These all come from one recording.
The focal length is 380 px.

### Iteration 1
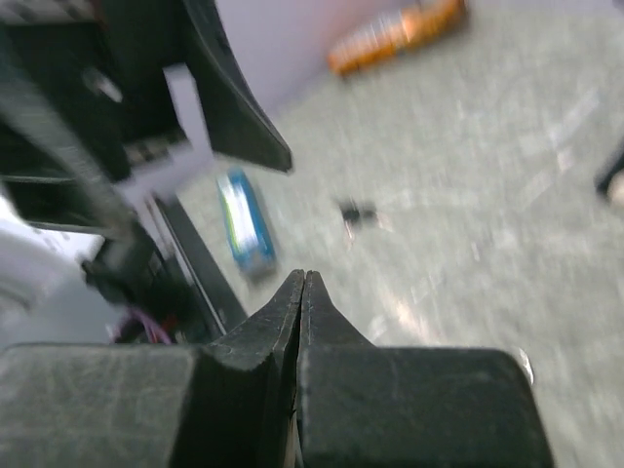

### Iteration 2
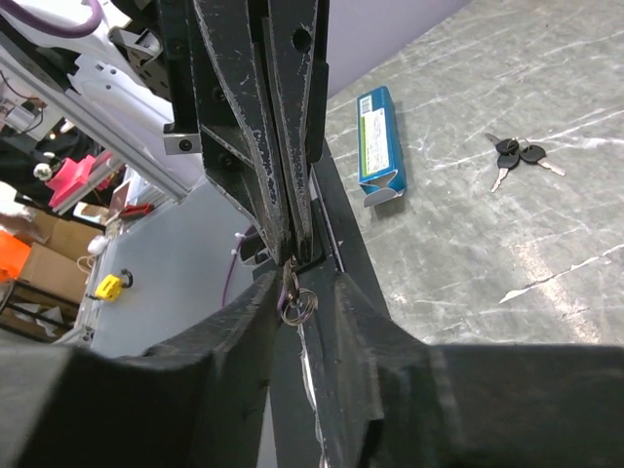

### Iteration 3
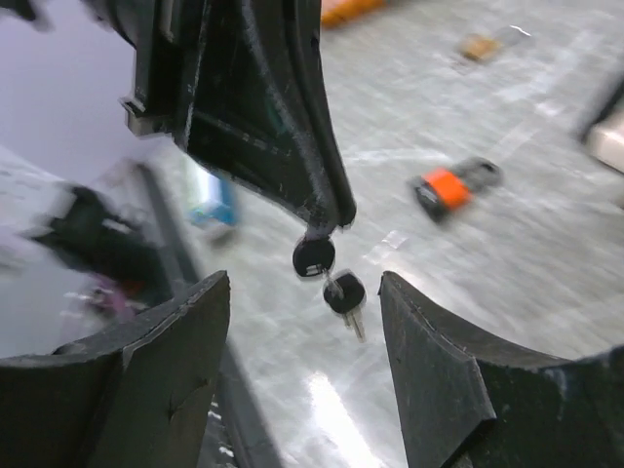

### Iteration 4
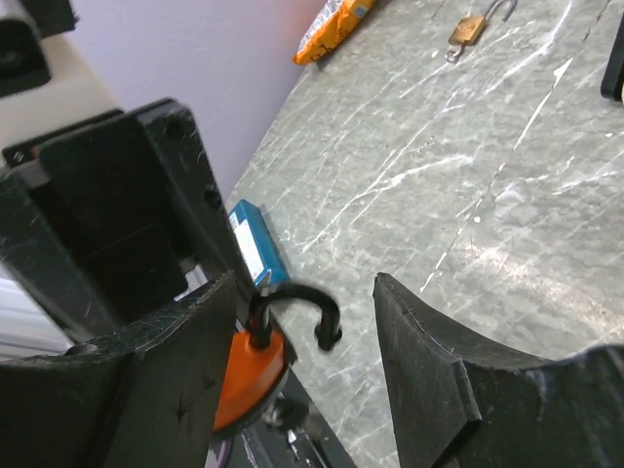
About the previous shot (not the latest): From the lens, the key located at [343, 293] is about 203 millimeters away.
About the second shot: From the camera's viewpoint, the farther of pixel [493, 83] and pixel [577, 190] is pixel [493, 83].
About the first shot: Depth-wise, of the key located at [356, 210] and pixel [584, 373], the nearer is pixel [584, 373].
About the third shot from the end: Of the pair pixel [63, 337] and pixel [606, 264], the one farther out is pixel [63, 337].
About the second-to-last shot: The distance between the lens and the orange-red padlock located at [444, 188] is 375 millimeters.
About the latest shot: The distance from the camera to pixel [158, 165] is 176 millimeters.
